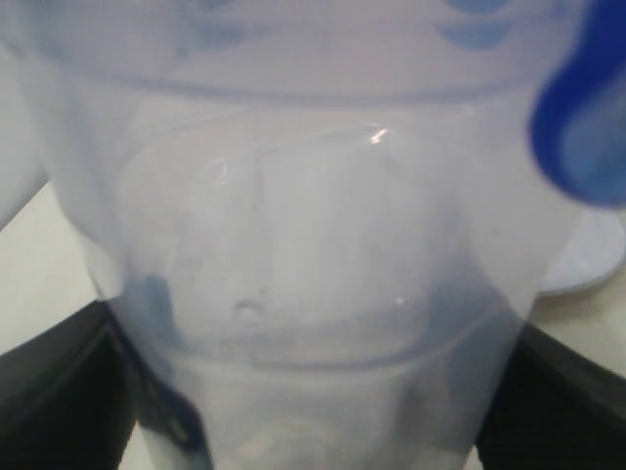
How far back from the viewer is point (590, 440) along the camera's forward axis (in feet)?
0.231

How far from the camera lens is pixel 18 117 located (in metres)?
0.508

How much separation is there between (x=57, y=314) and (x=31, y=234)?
0.492 feet

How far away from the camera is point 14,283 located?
1.187ft

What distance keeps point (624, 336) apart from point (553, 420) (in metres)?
0.118

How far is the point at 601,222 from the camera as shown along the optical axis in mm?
213

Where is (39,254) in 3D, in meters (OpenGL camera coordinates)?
(-0.216, -0.032, -0.387)

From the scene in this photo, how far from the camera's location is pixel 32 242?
1.346 feet

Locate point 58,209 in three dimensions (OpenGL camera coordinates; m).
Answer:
(-0.234, 0.004, -0.449)

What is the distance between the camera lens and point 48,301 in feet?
1.063

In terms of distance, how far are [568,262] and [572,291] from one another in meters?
0.015

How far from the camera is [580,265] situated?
0.654ft

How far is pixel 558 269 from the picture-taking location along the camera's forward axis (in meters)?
0.202

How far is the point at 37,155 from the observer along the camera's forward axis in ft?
1.715

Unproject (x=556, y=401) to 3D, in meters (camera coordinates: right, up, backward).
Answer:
(0.039, -0.030, -0.078)
